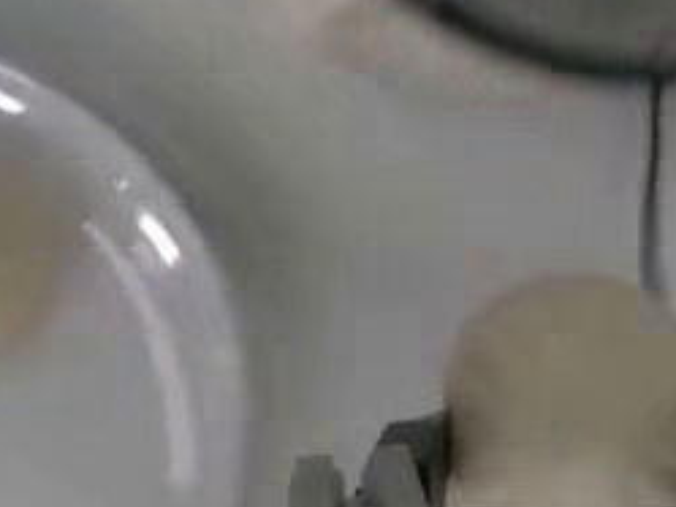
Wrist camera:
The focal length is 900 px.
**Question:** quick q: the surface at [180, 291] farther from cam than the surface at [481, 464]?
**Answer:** yes

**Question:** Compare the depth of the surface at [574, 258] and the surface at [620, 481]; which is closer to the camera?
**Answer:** the surface at [620, 481]

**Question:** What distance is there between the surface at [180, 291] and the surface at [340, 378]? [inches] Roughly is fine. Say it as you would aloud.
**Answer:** three inches

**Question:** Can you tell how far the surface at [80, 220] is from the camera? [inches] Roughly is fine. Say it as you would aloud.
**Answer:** sixteen inches

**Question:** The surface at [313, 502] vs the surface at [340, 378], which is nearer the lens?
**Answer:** the surface at [313, 502]

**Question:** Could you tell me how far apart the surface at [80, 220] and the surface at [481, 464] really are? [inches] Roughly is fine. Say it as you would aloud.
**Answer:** nine inches

